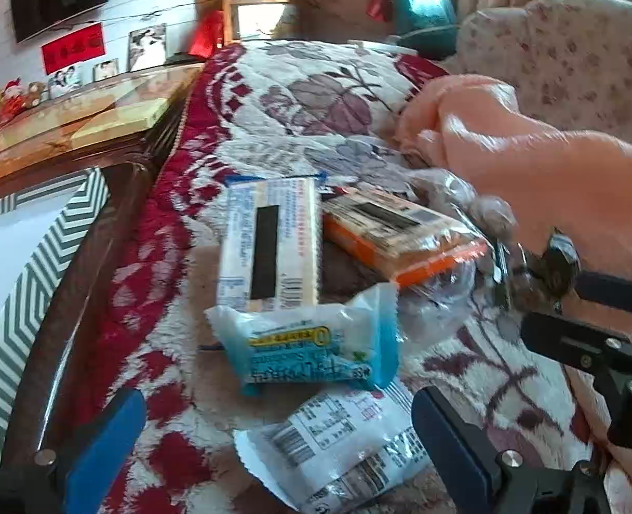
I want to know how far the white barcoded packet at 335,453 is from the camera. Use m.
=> 0.11 metres
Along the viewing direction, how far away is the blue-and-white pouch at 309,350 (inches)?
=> 5 inches
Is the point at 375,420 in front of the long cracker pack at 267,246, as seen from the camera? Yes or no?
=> yes
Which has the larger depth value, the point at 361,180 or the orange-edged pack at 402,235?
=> the point at 361,180
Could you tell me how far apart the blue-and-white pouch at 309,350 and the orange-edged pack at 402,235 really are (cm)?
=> 8 centimetres
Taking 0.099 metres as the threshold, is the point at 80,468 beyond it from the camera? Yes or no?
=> no
